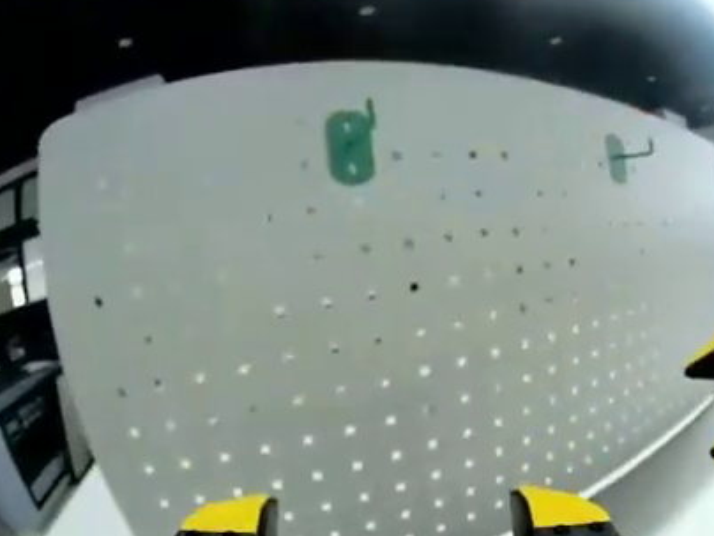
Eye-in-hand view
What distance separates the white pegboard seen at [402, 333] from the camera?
215 mm

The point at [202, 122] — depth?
187 mm

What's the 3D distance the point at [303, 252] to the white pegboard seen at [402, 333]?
74 mm

